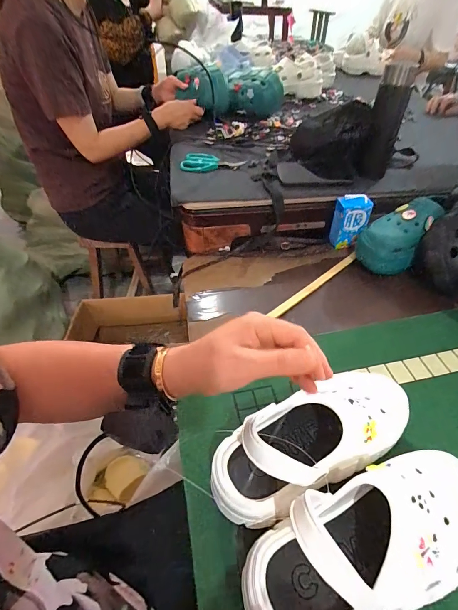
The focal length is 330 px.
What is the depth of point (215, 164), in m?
0.755
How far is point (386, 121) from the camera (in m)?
0.652
